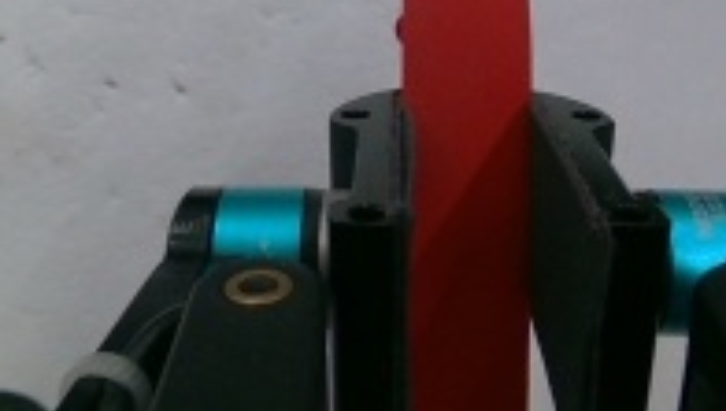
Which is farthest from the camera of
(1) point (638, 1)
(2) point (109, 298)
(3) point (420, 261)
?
(1) point (638, 1)

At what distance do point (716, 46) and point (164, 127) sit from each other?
0.422 feet

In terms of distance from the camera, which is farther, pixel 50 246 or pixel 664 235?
pixel 50 246

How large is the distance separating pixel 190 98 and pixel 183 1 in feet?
0.075

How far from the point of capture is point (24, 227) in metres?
0.157

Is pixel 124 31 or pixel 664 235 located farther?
pixel 124 31

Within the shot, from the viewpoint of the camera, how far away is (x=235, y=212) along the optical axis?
0.290 feet

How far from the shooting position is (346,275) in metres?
0.079

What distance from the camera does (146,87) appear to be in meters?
0.167

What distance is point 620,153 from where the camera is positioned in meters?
0.176

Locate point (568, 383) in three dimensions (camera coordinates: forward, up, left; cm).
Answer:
(8.3, -1.8, -2.1)

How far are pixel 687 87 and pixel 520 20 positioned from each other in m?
0.108

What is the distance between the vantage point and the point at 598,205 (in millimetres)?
77

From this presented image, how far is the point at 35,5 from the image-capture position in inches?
6.63

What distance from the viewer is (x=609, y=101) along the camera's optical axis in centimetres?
17.8

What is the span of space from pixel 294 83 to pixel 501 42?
85 mm

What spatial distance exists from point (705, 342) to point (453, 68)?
4.0 cm

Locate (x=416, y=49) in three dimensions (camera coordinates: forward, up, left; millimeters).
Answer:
(92, 18, -6)

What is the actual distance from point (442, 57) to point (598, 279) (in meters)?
0.032

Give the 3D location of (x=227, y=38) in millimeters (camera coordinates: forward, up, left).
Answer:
(171, 36, 29)

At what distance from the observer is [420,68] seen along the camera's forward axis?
9.2 centimetres

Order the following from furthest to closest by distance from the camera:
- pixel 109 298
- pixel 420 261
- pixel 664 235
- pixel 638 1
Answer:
pixel 638 1 > pixel 109 298 > pixel 420 261 > pixel 664 235

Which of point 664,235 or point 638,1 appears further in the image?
point 638,1
